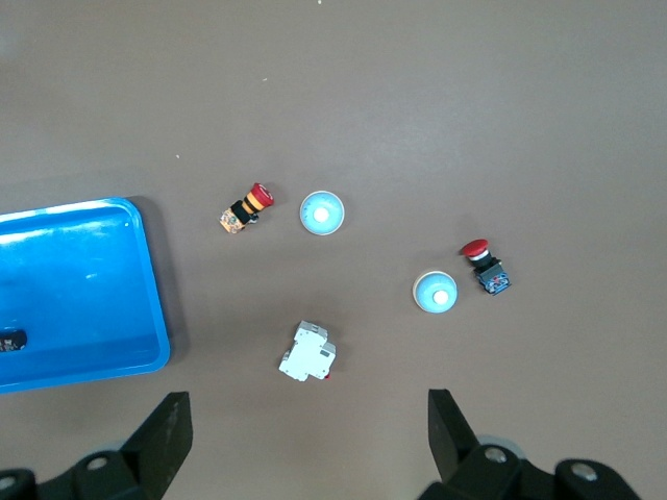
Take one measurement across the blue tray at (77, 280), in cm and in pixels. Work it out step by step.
Real size ≈ 26.1 cm
Edges: (62, 207), (86, 380)
Apparent size = √((86 - 62)² + (380 - 207)²) = 175 px
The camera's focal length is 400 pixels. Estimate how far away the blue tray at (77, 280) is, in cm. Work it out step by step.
Distance from the camera = focal length × real size / apparent size = 400 × 26.1 / 175 = 59.7 cm
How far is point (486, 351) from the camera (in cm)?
62.4
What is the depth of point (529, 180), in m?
0.58
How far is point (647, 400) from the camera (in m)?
0.63
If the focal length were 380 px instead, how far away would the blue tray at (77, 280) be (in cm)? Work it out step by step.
Distance from the camera = focal length × real size / apparent size = 380 × 26.1 / 175 = 56.7 cm
